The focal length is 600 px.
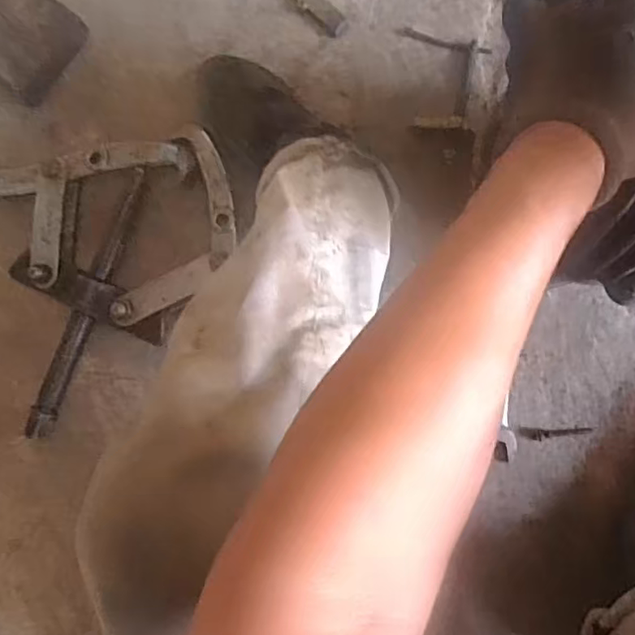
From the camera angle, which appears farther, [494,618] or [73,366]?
[73,366]

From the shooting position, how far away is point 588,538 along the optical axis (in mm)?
580

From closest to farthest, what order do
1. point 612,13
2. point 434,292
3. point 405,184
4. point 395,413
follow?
point 395,413 < point 434,292 < point 612,13 < point 405,184

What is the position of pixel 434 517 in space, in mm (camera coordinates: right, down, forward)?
(47, 79, 230)

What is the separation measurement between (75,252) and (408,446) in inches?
23.91

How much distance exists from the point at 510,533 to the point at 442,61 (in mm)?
521

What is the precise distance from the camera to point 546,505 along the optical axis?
23.29 inches

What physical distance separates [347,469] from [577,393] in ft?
1.526

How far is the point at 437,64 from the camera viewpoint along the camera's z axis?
0.680 m

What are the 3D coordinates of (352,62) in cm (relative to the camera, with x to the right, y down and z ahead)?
(4.3, -29.3, 70.2)

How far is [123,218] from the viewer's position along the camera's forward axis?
0.694 m

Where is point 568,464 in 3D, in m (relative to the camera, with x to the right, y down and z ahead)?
(0.259, 0.152, 0.590)

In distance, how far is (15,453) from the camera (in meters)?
0.715

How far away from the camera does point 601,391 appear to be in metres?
0.596

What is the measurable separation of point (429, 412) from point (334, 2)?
63.0 cm

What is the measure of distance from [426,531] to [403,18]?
2.088ft

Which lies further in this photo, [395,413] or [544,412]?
[544,412]

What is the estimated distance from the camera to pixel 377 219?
1.884 feet

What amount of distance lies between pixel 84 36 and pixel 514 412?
66.8 centimetres

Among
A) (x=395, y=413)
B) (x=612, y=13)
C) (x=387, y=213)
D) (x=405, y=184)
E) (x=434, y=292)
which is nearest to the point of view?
(x=395, y=413)

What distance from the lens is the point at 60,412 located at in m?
0.699

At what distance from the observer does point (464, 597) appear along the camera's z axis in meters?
0.590
